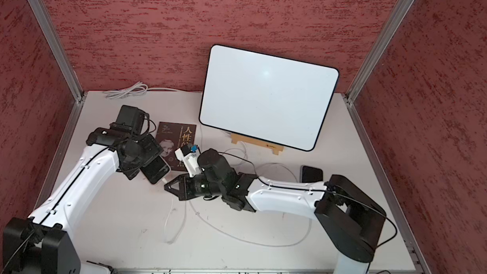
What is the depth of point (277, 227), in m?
0.882
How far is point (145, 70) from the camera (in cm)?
117.4
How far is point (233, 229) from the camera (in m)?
0.878
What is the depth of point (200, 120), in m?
1.058
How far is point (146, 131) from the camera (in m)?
0.720
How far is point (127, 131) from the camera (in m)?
0.643
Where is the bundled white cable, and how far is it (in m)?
(137, 89), 1.218 m
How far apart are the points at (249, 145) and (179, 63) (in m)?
0.430
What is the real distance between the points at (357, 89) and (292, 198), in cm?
89.5
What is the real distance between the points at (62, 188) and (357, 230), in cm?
49.5
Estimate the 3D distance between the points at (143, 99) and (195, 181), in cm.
59.4
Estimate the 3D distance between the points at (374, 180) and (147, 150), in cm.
78.8
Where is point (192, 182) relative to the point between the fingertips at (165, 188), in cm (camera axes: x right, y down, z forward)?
8.0, -3.1, -7.2
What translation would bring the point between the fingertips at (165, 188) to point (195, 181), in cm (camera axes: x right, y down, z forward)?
8.9, -3.4, -7.4
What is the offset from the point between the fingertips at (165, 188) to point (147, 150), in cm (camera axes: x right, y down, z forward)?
-3.8, -11.5, -6.8
